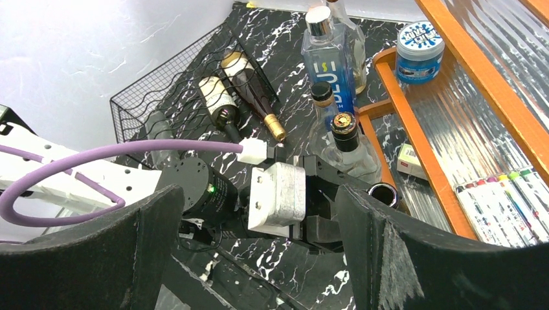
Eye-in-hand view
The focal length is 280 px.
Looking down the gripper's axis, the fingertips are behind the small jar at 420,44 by 28.8cm.
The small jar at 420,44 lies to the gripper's right.
